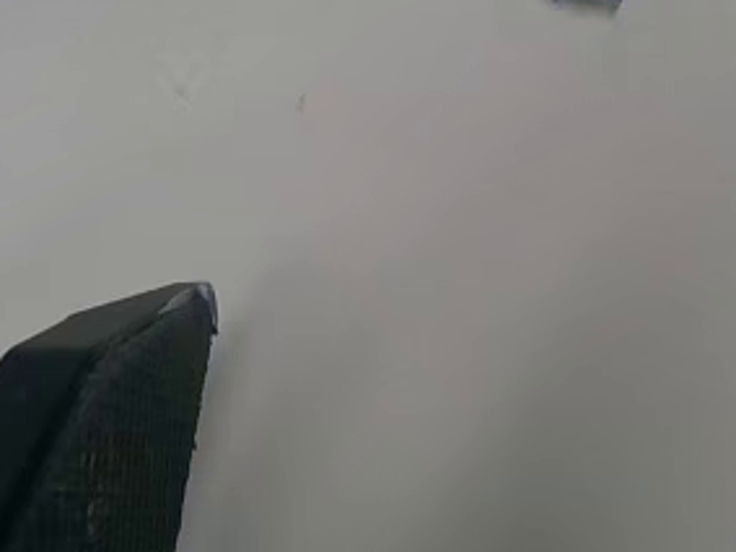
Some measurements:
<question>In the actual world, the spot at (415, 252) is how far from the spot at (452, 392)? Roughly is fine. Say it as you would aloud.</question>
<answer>two centimetres</answer>
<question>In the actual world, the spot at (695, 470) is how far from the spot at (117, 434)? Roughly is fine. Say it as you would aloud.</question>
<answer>seven centimetres</answer>
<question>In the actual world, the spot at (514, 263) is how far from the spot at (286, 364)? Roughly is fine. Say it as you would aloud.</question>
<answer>three centimetres</answer>
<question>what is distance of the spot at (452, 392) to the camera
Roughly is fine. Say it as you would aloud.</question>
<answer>twelve centimetres</answer>
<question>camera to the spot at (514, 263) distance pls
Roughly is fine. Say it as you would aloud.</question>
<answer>thirteen centimetres</answer>
